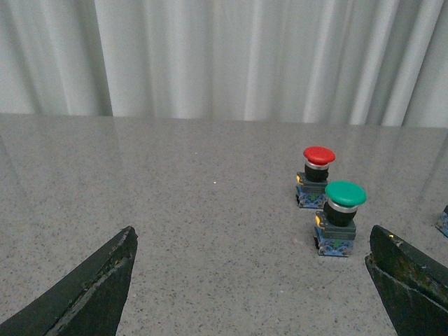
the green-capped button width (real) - 0.037 meters.
